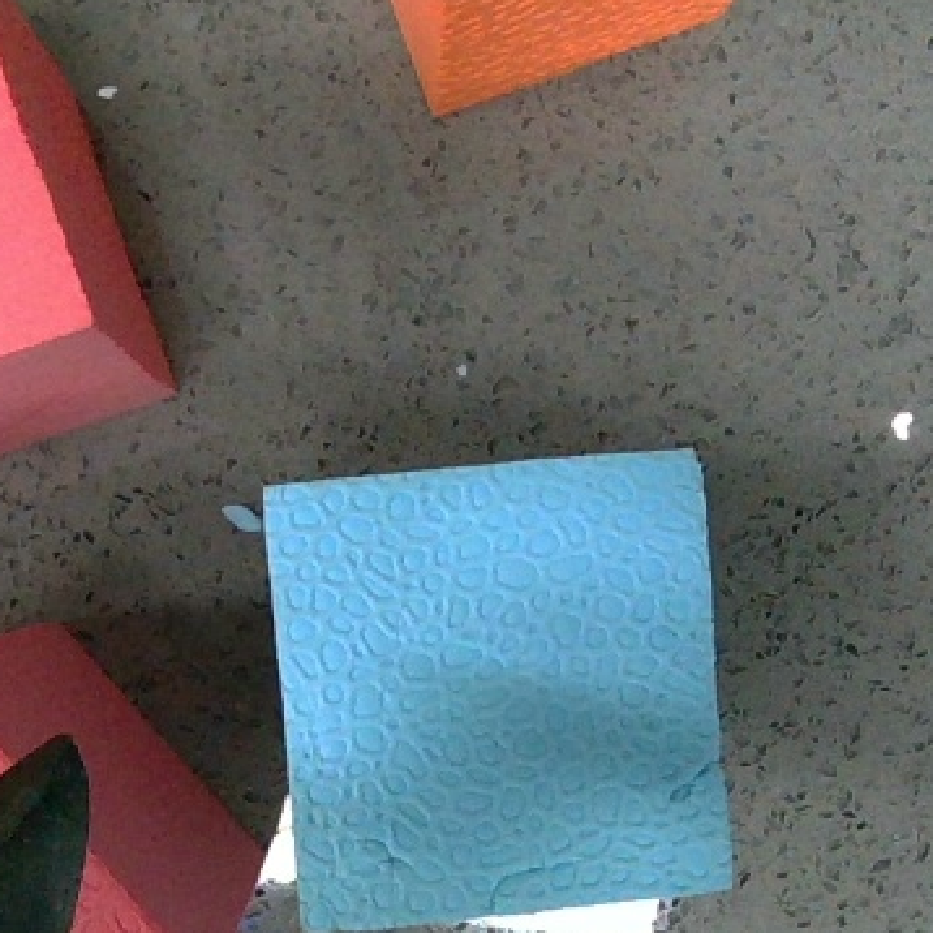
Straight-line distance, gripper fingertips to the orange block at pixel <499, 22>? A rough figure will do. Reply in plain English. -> Around 13 cm, I'd say.
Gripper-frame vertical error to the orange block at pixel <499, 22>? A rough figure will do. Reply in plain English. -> It's 6 cm up in the gripper's frame.
